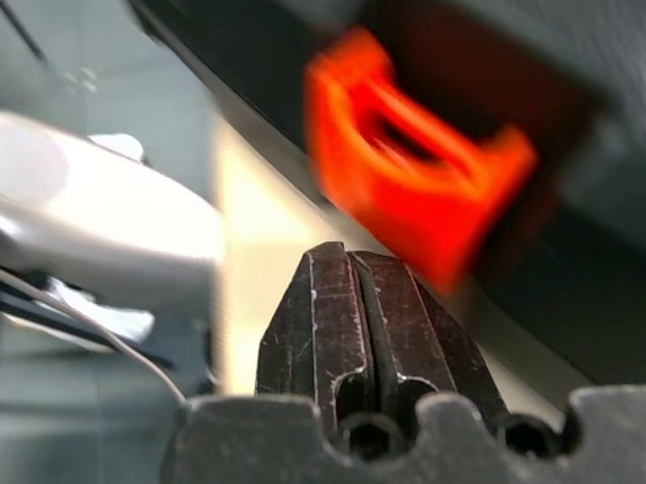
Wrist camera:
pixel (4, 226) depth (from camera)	0.278 meters
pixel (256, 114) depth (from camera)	0.149 meters
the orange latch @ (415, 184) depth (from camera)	0.083 meters
